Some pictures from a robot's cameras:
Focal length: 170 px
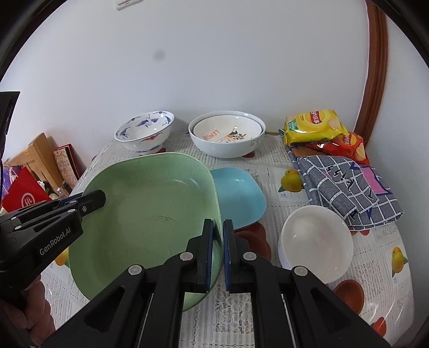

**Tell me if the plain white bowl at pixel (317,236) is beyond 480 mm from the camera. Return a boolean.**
False

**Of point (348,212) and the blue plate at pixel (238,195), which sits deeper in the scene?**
The blue plate at pixel (238,195)

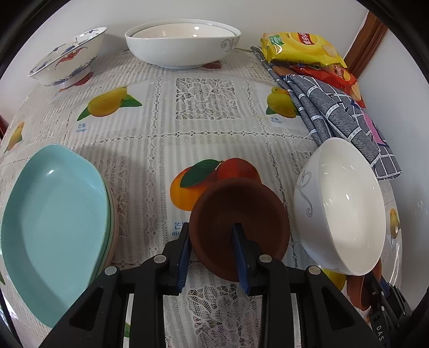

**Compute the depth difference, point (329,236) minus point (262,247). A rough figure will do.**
Around -32 mm

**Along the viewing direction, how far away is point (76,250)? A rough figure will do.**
Around 94 mm

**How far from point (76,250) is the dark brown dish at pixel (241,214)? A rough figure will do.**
Around 140 mm

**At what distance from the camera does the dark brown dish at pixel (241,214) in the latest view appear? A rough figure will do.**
Around 118 mm

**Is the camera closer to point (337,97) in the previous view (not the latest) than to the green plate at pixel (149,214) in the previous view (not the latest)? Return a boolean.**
False

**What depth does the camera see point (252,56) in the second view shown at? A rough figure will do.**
Around 278 mm

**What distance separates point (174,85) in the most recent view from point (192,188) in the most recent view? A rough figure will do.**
Around 146 mm

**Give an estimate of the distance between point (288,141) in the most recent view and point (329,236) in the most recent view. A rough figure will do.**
Around 134 mm

